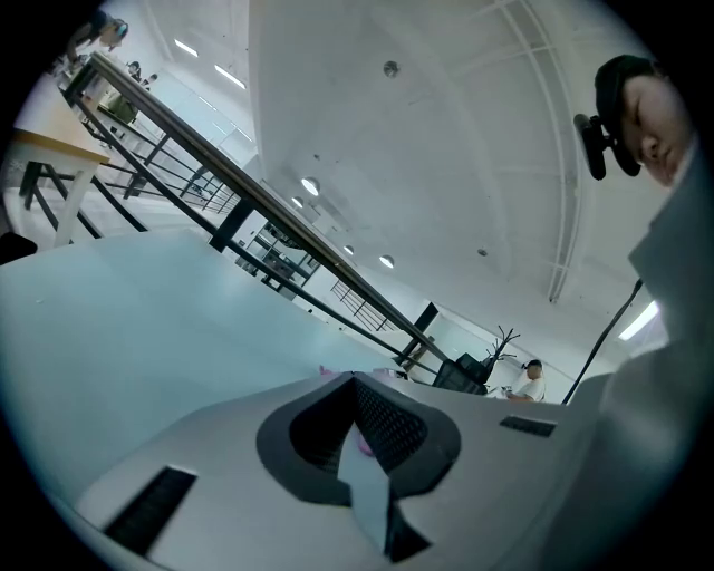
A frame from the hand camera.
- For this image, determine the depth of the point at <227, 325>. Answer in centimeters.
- about 25 cm
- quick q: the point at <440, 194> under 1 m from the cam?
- no
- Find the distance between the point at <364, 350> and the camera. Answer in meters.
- about 0.79 m
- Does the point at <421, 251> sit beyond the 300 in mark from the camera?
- no
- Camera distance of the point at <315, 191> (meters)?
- about 3.34 m
